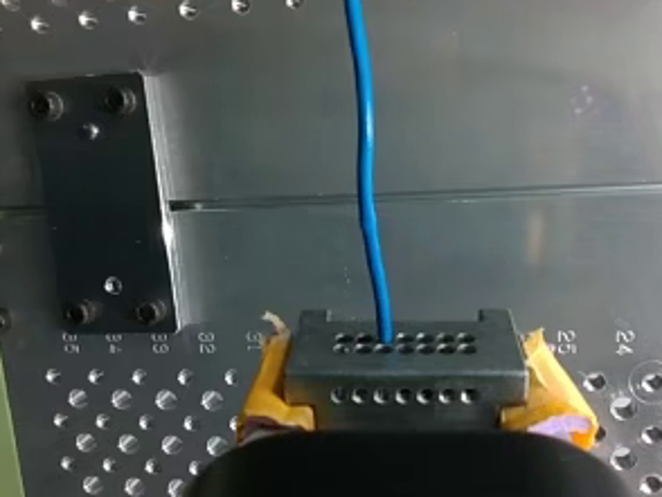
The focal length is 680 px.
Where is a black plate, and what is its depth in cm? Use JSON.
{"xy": [97, 201], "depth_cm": 26.2}
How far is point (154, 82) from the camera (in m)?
0.251
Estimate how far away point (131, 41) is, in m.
0.249
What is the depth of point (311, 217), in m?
0.253
